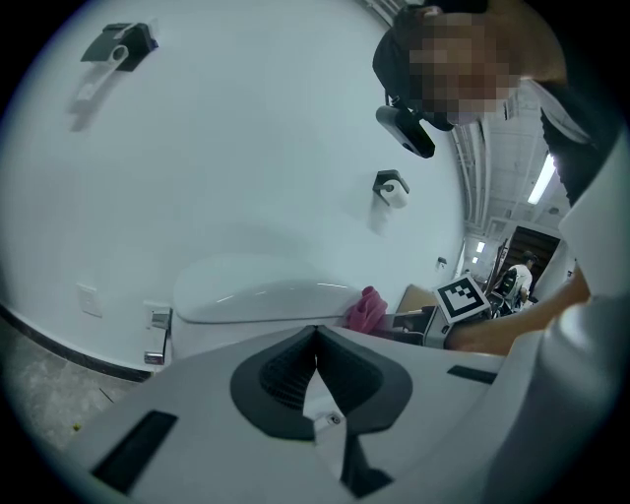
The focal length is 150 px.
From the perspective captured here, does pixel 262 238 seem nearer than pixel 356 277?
Yes

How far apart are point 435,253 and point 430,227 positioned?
51.5cm

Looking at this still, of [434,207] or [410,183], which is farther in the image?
[434,207]

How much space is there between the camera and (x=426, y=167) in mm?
890

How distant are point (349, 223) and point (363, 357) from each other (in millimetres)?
563

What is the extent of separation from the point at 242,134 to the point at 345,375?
49.6 cm

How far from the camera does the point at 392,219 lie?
2.460 ft

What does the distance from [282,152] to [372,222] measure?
490 mm

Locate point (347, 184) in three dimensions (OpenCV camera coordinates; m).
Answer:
(0.134, -0.260, 0.532)

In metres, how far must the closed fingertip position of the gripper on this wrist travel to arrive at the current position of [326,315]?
0.109

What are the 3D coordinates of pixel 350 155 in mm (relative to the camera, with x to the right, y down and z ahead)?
(147, -377, 505)

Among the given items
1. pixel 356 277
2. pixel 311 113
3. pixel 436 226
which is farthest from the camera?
pixel 436 226

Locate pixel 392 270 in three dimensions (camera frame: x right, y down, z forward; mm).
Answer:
(512, 113, 890)

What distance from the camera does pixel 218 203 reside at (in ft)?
1.085

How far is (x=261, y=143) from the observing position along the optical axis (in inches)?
13.47

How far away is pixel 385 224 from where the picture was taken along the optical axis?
72.5 centimetres

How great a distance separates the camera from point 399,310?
112.5cm

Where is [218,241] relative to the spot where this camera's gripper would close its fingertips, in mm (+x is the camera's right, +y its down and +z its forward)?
(-257, -82, 244)

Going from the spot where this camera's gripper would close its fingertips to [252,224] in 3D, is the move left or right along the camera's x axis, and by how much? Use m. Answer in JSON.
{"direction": "left", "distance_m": 0.175}

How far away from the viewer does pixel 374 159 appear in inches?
22.68

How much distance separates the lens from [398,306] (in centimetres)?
114.0

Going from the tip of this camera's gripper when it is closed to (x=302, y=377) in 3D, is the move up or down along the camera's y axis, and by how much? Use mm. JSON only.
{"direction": "down", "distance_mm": 34}

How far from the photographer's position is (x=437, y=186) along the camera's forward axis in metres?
1.085

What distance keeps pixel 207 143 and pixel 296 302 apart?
0.423 metres

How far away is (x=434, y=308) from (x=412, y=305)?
3.781ft

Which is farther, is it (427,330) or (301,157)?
(301,157)

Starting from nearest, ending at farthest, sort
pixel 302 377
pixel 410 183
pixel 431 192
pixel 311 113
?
pixel 302 377 < pixel 311 113 < pixel 410 183 < pixel 431 192
